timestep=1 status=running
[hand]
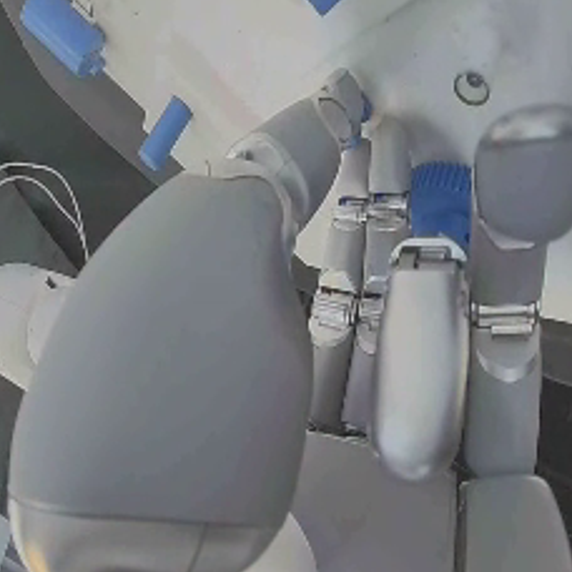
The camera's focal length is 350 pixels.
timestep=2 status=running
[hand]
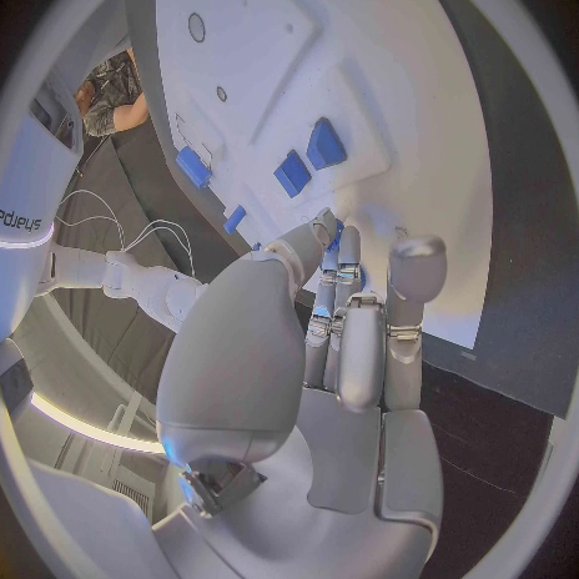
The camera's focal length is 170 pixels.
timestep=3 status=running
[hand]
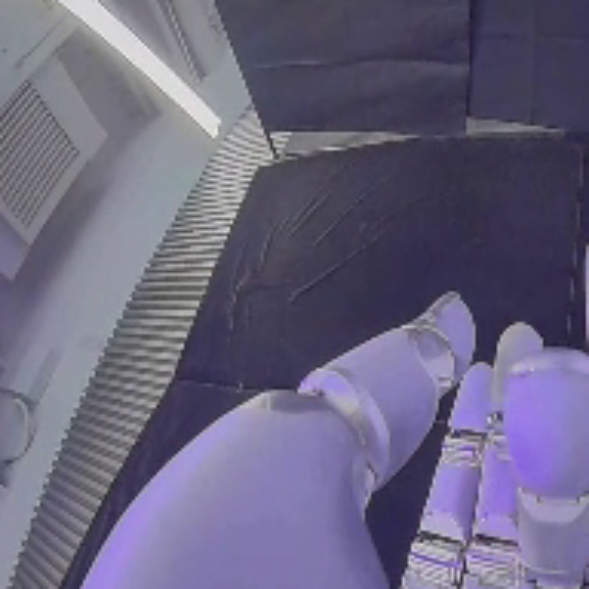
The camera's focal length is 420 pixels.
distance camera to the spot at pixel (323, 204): 130.3 centimeters
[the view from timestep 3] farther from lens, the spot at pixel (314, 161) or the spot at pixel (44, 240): The spot at pixel (44, 240)
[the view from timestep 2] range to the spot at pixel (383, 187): 9.1 centimeters
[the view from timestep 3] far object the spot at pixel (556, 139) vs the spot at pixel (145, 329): The spot at pixel (145, 329)
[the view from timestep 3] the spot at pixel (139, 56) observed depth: 165.9 centimeters
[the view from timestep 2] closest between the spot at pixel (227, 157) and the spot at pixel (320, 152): The spot at pixel (320, 152)
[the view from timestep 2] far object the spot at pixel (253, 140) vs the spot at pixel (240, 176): The spot at pixel (240, 176)
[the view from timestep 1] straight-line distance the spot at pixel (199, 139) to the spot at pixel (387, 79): 15.5 centimeters
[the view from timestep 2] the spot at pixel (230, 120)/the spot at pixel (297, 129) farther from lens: The spot at pixel (230, 120)
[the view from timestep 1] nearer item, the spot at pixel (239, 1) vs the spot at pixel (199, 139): The spot at pixel (239, 1)
